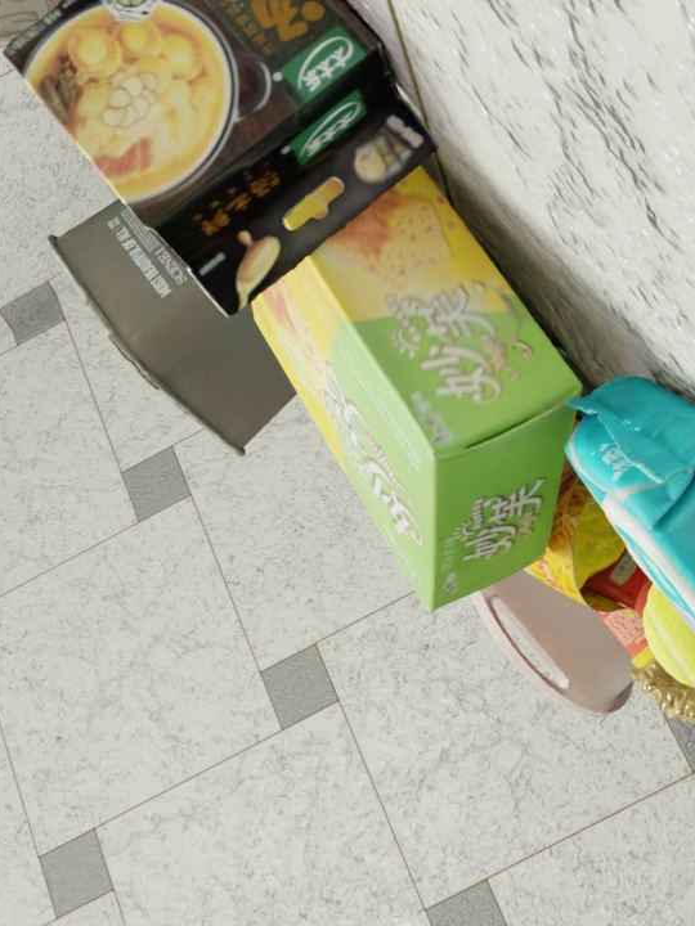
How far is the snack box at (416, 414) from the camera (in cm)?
55.1
